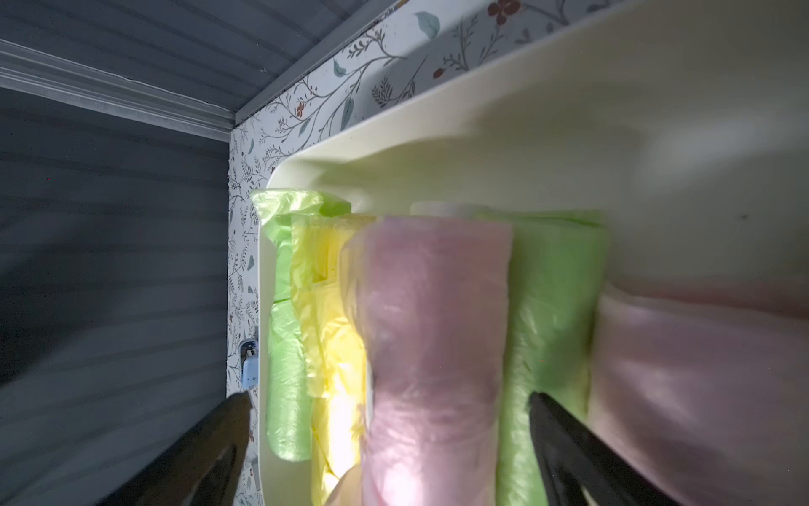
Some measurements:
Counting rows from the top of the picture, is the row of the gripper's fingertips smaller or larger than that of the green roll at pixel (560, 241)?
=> The row number is larger for the gripper's fingertips.
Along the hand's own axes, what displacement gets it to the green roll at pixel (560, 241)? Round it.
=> It's 6 centimeters right, 5 centimeters up and 2 centimeters forward.
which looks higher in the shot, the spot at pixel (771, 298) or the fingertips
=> In the shot, the spot at pixel (771, 298) appears higher than the fingertips.
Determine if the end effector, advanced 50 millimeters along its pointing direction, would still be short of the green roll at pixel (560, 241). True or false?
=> false
